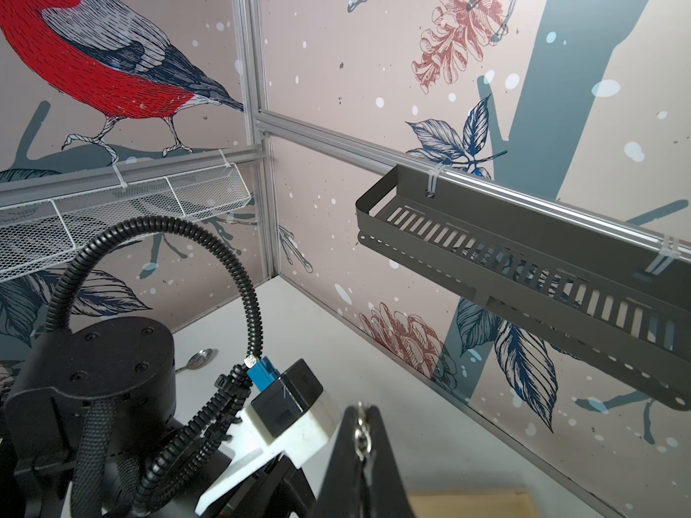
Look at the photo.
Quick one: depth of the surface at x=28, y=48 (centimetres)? Around 42.9cm.
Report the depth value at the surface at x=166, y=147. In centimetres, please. Roughly 60.1cm.
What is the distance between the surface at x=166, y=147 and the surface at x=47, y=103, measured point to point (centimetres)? roughly 16.7cm
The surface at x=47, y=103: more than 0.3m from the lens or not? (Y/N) Y
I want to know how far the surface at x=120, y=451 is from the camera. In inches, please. It's about 7.1in away.
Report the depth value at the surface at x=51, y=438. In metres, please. The depth is 0.169m.
